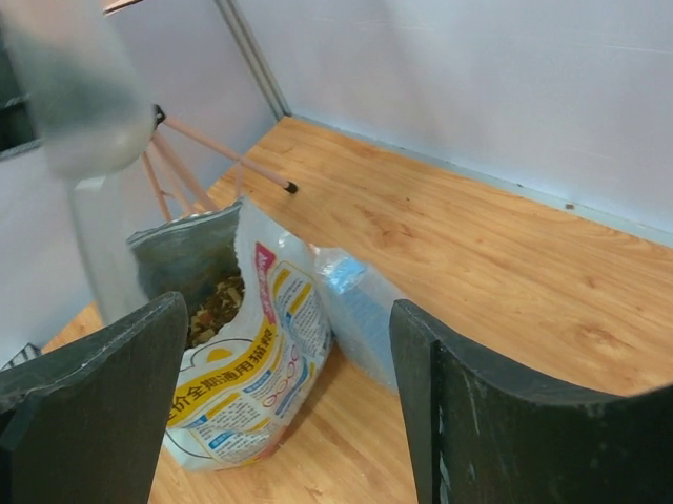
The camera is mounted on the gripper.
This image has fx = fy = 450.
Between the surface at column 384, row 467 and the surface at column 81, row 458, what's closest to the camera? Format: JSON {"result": "surface at column 81, row 458"}
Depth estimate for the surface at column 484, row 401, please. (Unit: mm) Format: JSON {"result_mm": 72}
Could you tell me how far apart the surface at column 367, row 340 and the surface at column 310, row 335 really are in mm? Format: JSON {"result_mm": 67}
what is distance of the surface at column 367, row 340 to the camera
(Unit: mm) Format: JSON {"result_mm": 498}
